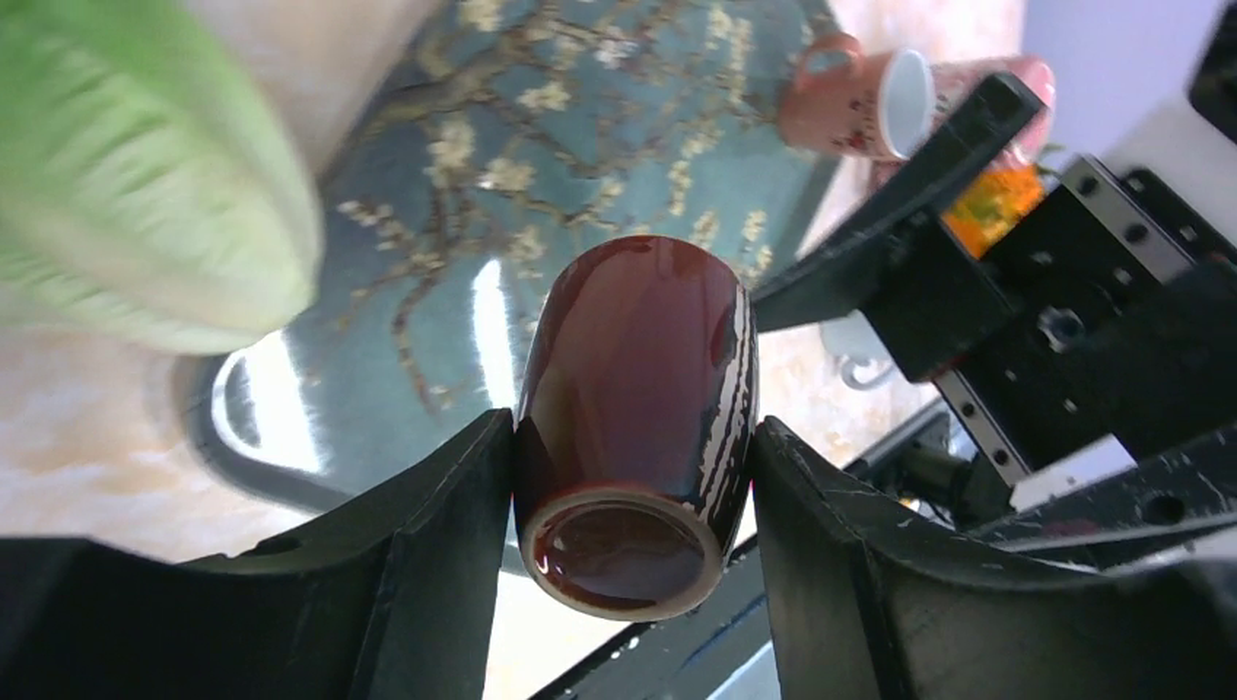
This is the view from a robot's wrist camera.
To pick up the brown glazed mug @ column 638, row 400, how wide is it across, in meters? Use a full sentence.
To fit around the brown glazed mug @ column 638, row 400, the fingers should spread 0.05 meters.

Could you tell me how long the brown glazed mug @ column 638, row 400 is in the real world, in meters? Use a full sentence.
The maximum extent of the brown glazed mug @ column 638, row 400 is roughly 0.10 meters.

